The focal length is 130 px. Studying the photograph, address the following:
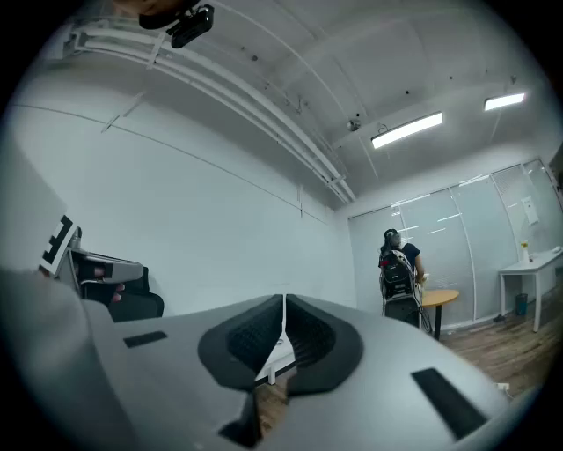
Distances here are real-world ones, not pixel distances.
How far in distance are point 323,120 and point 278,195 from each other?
74.55 inches

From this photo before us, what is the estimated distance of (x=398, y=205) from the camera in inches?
84.00

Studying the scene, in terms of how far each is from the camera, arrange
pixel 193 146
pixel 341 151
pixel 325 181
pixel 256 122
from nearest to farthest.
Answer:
pixel 193 146, pixel 256 122, pixel 325 181, pixel 341 151

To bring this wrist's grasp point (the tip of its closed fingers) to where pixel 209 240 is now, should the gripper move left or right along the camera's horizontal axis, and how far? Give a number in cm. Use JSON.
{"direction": "left", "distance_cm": 59.7}

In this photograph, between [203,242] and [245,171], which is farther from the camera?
[245,171]

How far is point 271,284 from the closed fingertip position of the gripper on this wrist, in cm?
134.5

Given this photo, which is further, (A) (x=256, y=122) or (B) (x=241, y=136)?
(B) (x=241, y=136)

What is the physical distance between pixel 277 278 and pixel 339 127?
2.949 m

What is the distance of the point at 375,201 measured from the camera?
2482 mm

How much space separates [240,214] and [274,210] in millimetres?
489

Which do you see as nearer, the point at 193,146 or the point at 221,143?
the point at 193,146

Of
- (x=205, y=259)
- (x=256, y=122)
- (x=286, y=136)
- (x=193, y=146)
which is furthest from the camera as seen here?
(x=286, y=136)

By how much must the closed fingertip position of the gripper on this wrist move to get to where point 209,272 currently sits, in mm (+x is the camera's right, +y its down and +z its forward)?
(-573, 303, 838)

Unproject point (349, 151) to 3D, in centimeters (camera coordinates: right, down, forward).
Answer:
(151.5, -174.4, 259.7)

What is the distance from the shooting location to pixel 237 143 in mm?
1484

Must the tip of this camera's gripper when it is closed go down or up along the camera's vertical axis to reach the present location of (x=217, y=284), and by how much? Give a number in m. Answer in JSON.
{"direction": "down", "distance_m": 0.409}

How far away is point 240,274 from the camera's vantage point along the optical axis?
3.700ft

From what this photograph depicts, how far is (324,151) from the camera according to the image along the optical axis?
2.286 metres

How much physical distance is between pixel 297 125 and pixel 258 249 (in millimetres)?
1530

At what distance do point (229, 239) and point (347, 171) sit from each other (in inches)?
112.54

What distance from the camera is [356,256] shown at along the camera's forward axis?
8.186 ft

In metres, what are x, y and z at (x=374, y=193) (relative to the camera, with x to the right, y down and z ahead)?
(1.991, -0.749, 2.525)

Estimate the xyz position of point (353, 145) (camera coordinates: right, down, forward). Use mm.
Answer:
(1536, -1796, 2446)

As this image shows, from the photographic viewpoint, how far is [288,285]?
1492 millimetres

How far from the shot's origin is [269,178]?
1.748 metres

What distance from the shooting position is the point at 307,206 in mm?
2239

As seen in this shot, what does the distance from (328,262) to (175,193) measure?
2.378m
